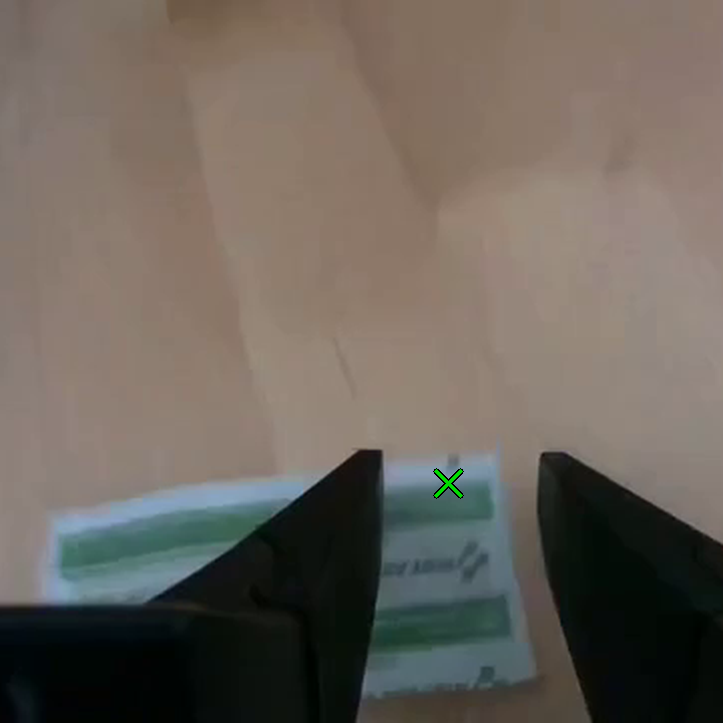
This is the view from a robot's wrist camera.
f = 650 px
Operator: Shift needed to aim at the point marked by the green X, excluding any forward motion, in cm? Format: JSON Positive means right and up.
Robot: {"right_cm": -0.2, "up_cm": -0.4}
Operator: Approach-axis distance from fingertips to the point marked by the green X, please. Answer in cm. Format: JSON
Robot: {"value_cm": 0.7}
